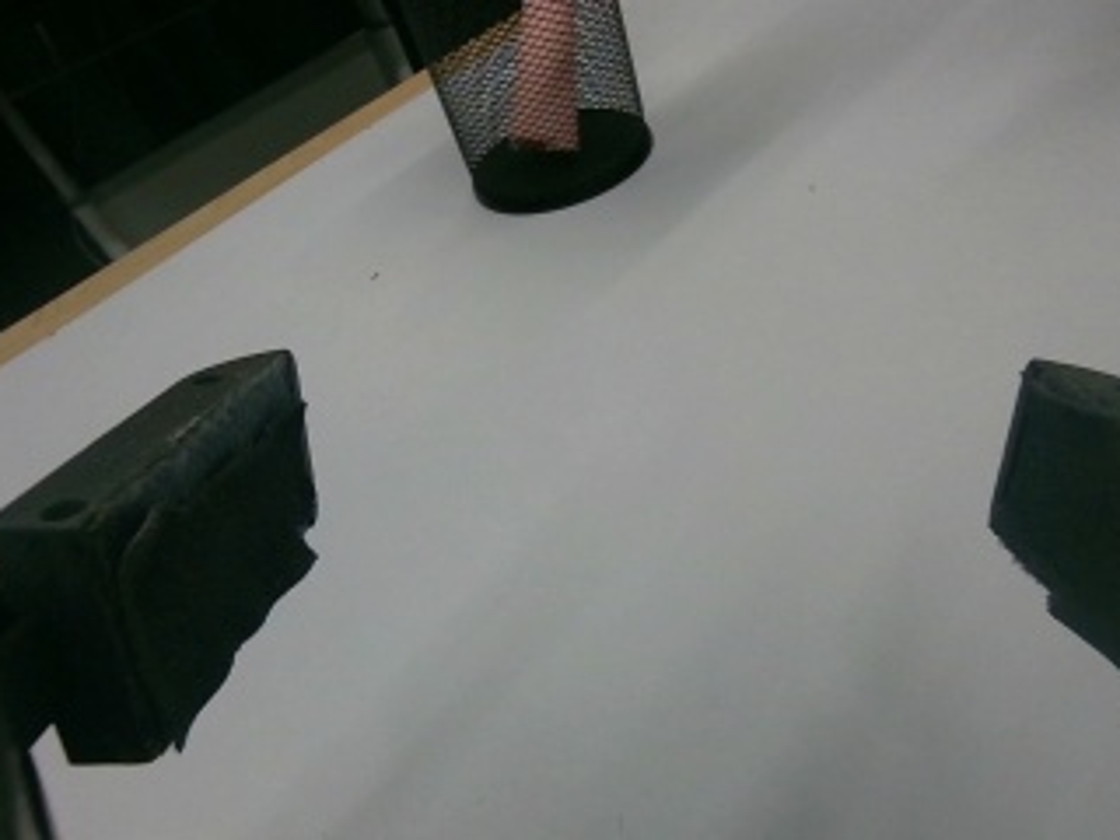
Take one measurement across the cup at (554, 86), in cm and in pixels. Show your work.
Actual span: about 7.8 cm
Opposite edges: (447, 113), (634, 67)
Span in the image = sqrt((634 - 447)^2 + (113 - 67)^2) = 193 px
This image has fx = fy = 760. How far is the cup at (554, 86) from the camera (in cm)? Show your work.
Depth = focal length * actual span / span in the image = 760 * 7.8 / 193 = 30.7 cm
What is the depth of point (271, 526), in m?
0.088
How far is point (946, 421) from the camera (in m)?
0.190
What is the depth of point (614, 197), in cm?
31.2
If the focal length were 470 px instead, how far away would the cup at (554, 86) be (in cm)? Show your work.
Depth = focal length * actual span / span in the image = 470 * 7.8 / 193 = 19.0 cm
